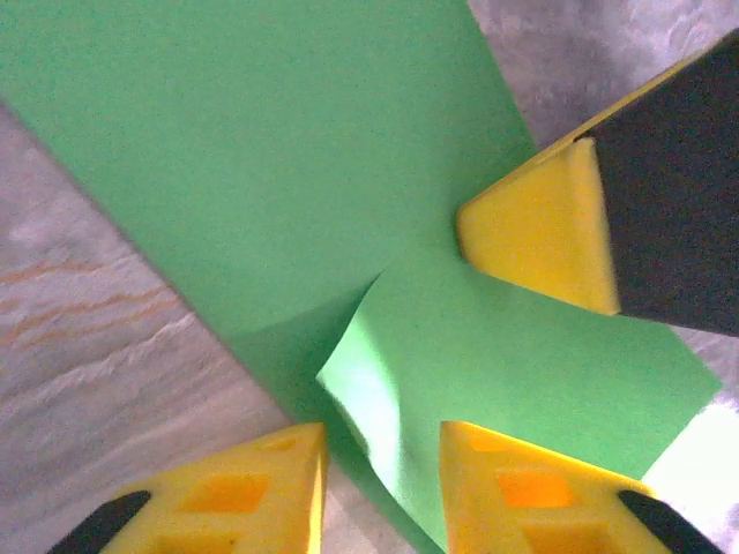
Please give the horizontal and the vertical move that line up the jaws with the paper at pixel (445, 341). 16 millimetres right, then 6 millimetres up
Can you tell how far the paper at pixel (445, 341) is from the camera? 118 millimetres
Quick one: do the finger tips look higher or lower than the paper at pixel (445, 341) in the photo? lower
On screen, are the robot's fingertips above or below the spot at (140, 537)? above
